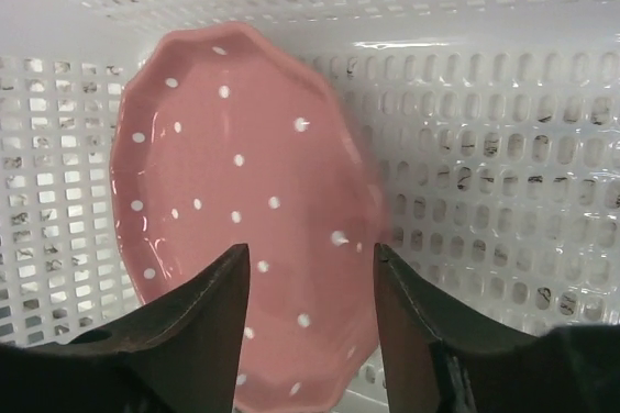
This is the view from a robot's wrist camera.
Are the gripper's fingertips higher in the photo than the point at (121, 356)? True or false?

true

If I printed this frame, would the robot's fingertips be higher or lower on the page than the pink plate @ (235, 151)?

lower

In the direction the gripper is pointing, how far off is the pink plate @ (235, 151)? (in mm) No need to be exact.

87 mm

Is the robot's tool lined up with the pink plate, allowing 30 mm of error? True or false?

false

